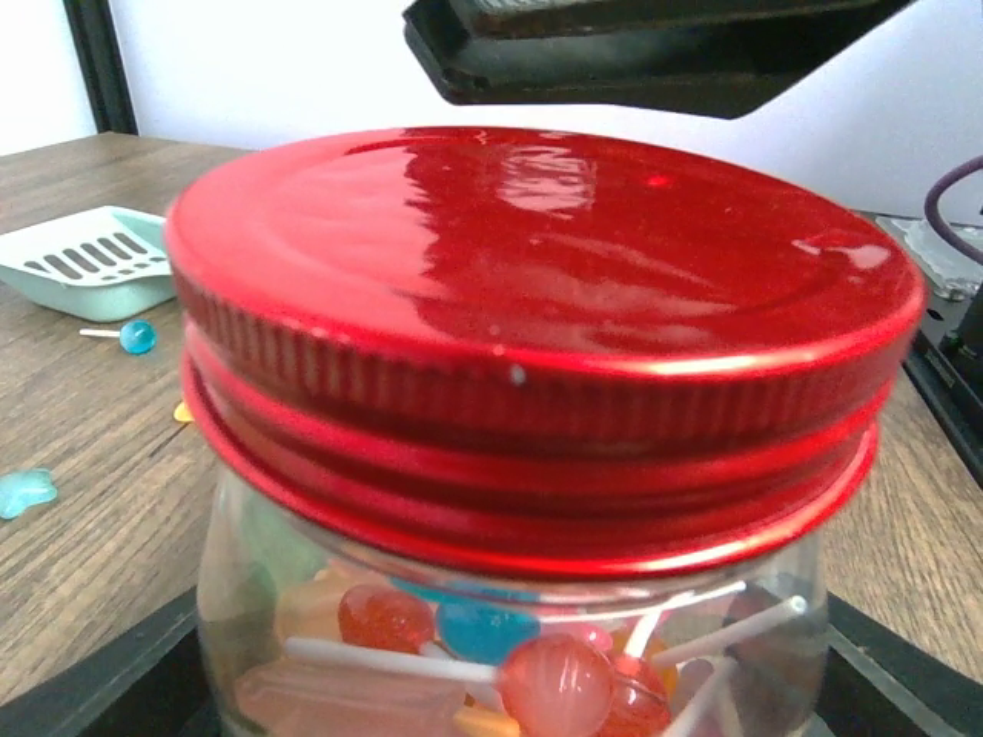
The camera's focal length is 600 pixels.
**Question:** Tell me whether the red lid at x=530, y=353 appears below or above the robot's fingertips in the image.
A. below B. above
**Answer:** B

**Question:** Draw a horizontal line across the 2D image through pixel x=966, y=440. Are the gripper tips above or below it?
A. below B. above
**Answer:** A

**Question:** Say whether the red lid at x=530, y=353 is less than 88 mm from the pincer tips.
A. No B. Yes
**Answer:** B

